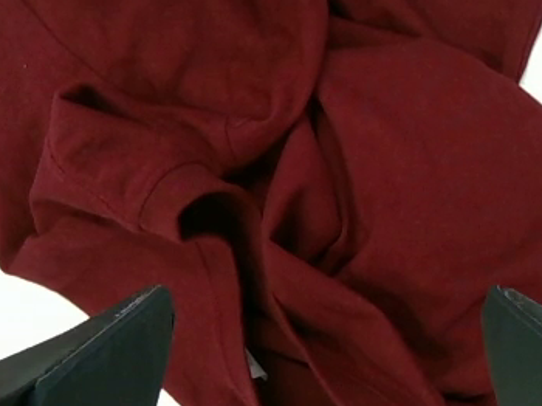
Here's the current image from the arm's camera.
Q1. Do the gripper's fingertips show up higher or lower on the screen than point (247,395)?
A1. higher

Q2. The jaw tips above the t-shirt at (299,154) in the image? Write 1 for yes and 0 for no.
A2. 0

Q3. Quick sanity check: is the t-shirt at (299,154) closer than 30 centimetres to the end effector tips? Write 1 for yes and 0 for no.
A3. 1

